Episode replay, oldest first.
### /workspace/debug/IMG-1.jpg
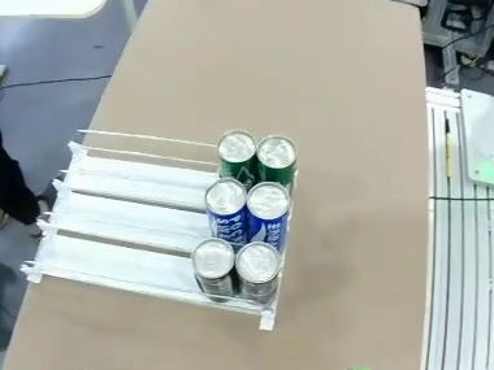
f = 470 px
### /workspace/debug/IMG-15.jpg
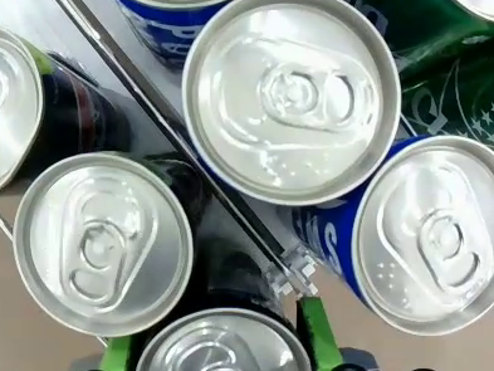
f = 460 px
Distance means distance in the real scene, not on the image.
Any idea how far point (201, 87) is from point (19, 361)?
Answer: Close to 23.8 cm.
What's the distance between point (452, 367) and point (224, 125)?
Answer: roughly 25.6 cm
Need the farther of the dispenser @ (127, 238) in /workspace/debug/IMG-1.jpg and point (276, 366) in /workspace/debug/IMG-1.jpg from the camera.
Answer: The dispenser @ (127, 238) in /workspace/debug/IMG-1.jpg is further.
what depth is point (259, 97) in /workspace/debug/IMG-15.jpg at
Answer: Somewhere near 10.2 cm.
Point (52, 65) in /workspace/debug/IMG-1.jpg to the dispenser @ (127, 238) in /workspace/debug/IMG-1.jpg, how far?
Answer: My estimate is 180.3 cm.
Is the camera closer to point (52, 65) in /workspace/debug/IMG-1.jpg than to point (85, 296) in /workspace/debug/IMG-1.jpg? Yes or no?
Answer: no
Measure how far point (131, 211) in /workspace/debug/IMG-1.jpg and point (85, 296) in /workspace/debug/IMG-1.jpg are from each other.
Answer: ~15.0 cm
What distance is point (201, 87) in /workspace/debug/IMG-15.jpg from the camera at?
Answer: Depth: 10.2 cm.
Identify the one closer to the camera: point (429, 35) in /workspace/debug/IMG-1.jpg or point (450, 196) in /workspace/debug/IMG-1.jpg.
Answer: Point (450, 196) in /workspace/debug/IMG-1.jpg is closest.
